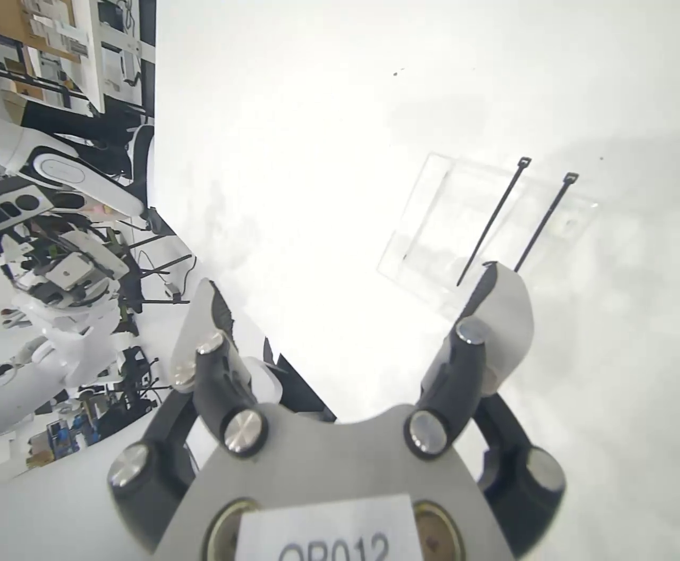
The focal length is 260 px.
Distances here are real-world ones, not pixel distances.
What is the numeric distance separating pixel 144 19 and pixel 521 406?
3008 millimetres

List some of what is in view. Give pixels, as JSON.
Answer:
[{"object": "clear plastic sheet", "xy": [424, 234]}]

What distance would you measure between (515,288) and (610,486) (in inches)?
7.43

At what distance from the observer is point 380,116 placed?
0.694ft

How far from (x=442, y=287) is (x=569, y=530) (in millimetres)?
189

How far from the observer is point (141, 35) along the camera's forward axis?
1.818 meters

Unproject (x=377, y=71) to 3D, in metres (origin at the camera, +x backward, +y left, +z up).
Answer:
(-0.206, -0.030, 0.171)

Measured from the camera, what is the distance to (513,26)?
0.488 feet

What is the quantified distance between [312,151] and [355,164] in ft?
0.204

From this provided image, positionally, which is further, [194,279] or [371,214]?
[194,279]

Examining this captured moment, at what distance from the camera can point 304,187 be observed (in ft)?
0.924

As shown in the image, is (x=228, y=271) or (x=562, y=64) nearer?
(x=562, y=64)

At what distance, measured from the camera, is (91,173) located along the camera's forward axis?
53.59 inches

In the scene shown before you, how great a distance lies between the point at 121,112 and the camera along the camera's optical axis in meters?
1.873

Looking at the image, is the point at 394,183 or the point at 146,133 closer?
the point at 394,183

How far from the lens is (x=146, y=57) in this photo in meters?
1.118

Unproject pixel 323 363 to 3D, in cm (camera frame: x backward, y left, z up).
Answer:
(-30.3, 2.4, -12.1)

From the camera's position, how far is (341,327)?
0.276m
